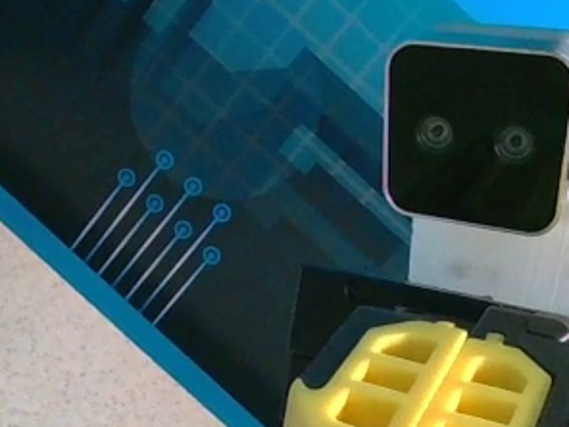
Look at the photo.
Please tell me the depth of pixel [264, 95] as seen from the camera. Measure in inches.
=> approx. 27.1 inches
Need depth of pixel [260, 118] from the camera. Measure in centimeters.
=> approx. 69.2 centimeters
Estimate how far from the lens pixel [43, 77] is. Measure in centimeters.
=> approx. 74.2 centimeters
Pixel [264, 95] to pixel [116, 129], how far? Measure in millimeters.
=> approx. 150 millimeters
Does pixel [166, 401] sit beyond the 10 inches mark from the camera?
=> yes
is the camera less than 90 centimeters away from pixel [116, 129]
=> yes
